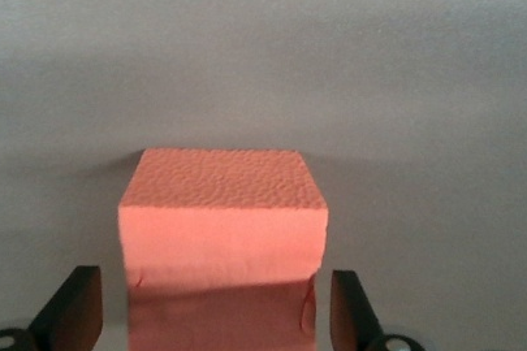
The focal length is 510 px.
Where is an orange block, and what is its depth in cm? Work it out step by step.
Pixel: (224, 228)
Opposite edges: (127, 272), (314, 274)
Apparent span = √((314 - 127)² + (274 - 272)²) = 187 px
Physical span ≈ 5.2 cm
Depth = focal length × physical span / apparent span = 510 × 5.2 / 187 = 14.2 cm
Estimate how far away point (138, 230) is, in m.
0.137
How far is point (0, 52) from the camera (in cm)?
18.0
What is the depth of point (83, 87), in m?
0.184
